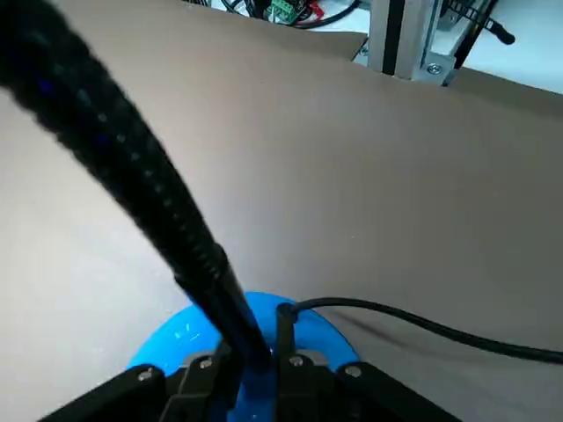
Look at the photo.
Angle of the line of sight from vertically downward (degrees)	32
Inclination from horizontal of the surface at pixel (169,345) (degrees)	12
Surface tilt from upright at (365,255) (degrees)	90
